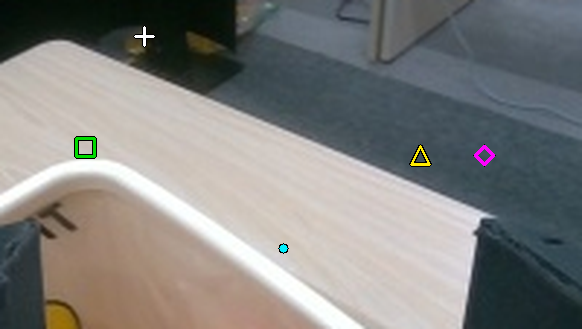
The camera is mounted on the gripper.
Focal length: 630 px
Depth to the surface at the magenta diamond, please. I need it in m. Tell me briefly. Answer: Maybe 1.50 meters.
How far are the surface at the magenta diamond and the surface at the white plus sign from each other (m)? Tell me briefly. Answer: approx 0.86 meters
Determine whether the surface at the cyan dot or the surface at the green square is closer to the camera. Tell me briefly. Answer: The surface at the cyan dot is closest.
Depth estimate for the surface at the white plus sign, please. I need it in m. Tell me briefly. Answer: Around 1.58 meters.
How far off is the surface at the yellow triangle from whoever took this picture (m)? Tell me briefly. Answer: Maybe 1.51 meters.
